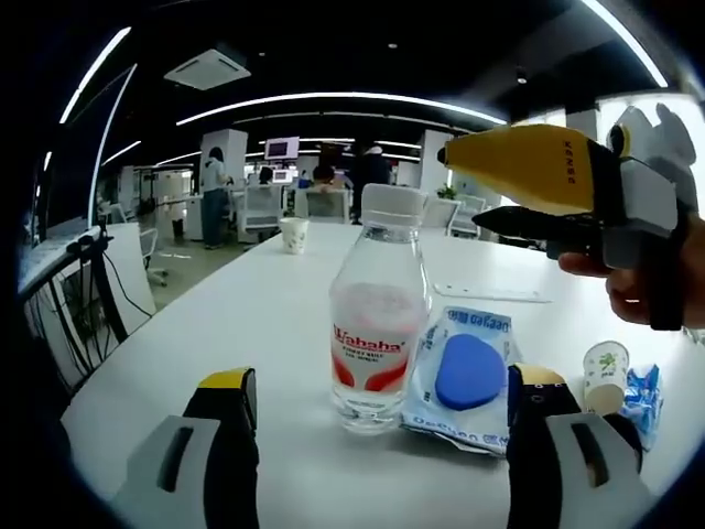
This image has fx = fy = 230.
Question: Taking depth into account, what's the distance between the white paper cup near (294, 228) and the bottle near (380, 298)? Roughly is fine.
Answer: 472 mm

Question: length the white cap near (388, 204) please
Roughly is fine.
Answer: 29 mm

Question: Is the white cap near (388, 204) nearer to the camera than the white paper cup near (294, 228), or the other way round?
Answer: The white cap

